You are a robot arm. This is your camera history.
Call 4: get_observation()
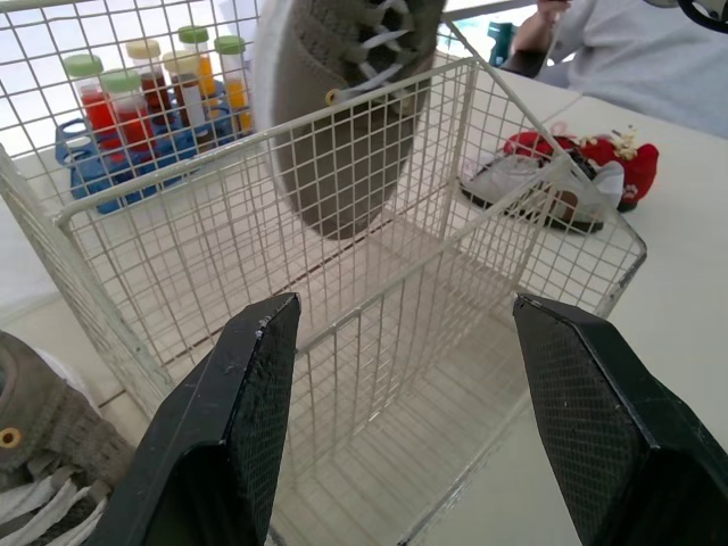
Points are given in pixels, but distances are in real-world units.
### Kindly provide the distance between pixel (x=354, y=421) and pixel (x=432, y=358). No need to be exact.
Roughly 0.08 metres.

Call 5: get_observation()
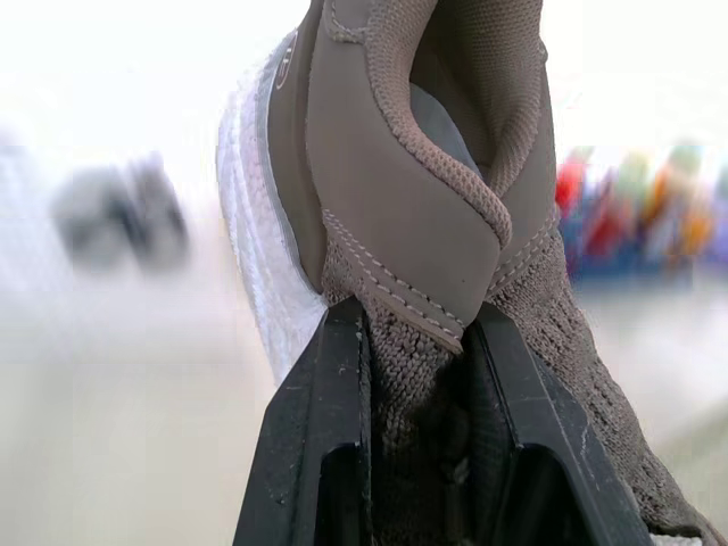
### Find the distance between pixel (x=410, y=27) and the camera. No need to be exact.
Roughly 0.08 metres from the viewpoint.

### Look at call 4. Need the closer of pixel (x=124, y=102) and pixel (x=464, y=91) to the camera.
Pixel (x=464, y=91) is closest.

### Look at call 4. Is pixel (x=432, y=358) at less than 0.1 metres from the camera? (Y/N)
N

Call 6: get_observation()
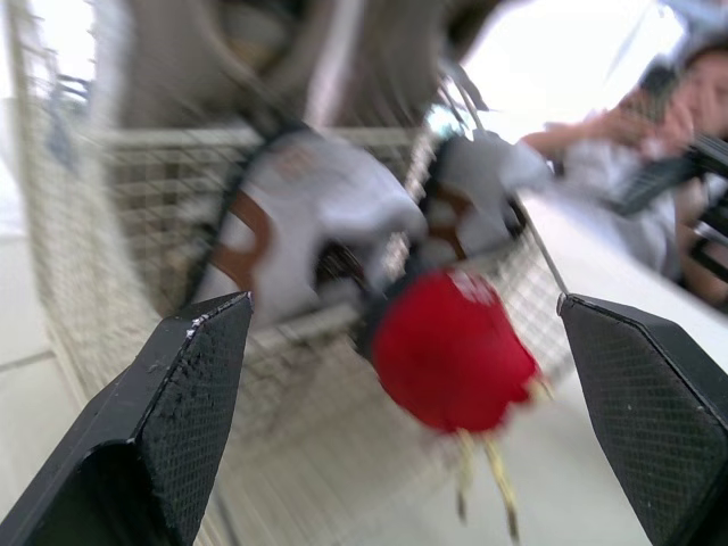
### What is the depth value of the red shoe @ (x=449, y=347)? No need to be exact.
0.16 metres, roughly.

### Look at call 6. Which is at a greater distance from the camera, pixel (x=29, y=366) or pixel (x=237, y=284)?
Pixel (x=29, y=366) is more distant.

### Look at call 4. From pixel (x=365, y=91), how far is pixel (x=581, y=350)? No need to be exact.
About 0.19 metres.

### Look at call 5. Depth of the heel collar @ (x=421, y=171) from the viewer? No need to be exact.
0.07 metres, roughly.

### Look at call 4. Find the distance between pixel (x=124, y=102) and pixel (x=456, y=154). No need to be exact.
Roughly 0.32 metres.

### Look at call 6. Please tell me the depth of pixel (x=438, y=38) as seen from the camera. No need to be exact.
Approximately 0.22 metres.

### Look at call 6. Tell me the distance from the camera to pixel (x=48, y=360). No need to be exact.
0.27 metres.

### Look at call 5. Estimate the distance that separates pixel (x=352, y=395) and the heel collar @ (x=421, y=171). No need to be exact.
About 0.04 metres apart.

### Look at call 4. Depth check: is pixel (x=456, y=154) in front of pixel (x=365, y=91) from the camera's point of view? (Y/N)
N

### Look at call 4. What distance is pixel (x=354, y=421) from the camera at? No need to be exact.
Maybe 0.29 metres.

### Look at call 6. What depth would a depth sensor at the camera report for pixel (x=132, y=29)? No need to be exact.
0.14 metres from the camera.

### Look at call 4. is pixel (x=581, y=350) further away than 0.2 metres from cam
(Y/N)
N

